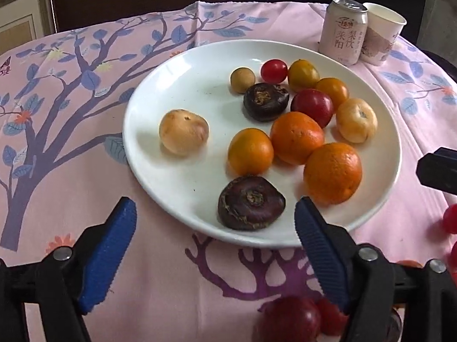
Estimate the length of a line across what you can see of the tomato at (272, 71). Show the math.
True span ≈ 3.0 cm
Edges: (260, 71), (287, 71)
Span in the image = 287 - 260 = 27 px
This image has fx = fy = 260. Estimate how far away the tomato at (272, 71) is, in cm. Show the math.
Depth = focal length * true span / span in the image = 260 * 3.0 / 27 = 28.9 cm
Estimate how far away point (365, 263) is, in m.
0.06
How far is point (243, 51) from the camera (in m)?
0.32
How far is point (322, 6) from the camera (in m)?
0.51
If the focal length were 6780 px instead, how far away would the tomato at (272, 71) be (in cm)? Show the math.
Depth = focal length * true span / span in the image = 6780 * 3.0 / 27 = 753.3 cm
